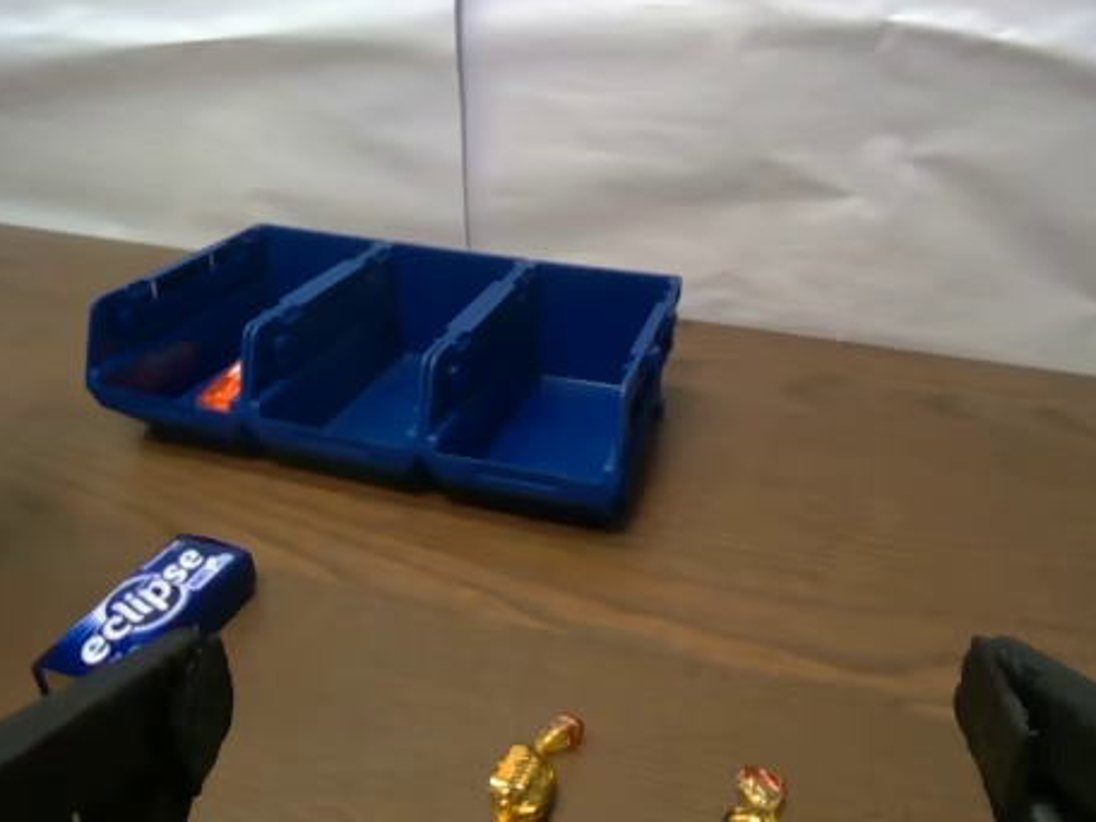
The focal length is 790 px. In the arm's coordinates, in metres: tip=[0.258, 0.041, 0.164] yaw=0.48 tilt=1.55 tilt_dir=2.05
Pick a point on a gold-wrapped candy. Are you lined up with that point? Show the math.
Gold-wrapped candy: at (522, 784)
Going straight down, the gripper lands: below the image
Gap right in the image: about -0.023 m
Gap up in the image: about 0.093 m
Image right, in the arm's axes = (cos(yaw), sin(yaw)) = (cos(0.48), sin(0.48)) = (0.887, 0.462)
Image up, in the arm's axes = (-sin(yaw), cos(yaw)) = (-0.462, 0.887)
Move = gap right * image right + gap up * image up = -0.023 * (0.887, 0.462) + 0.093 * (-0.462, 0.887) = (-0.063, 0.072) m
Target = tip + move = (0.258, 0.041) + (-0.063, 0.072) = (0.195, 0.113) m
Distance to move = sqrt((-0.063)^2 + 0.072^2) = 0.096 m
Lined up (within 0.02 m)? 0.096 >= 0.02, so no
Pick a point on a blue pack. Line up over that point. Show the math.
Blue pack: at (186, 590)
Going straight down, the gripper lands: below the image
Gap right in the image: about -0.162 m
Gap up in the image: about 0.157 m
Image right, in the arm's axes = (cos(yaw), sin(yaw)) = (cos(0.48), sin(0.48)) = (0.887, 0.462)
Image up, in the arm's axes = (-sin(yaw), cos(yaw)) = (-0.462, 0.887)
Move = gap right * image right + gap up * image up = -0.162 * (0.887, 0.462) + 0.157 * (-0.462, 0.887) = (-0.216, 0.064) m
Target = tip + move = (0.258, 0.041) + (-0.216, 0.064) = (0.042, 0.105) m
Distance to move = sqrt((-0.216)^2 + 0.064^2) = 0.225 m
Lined up before the move (within 0.02 m)? 0.225 >= 0.02, so no
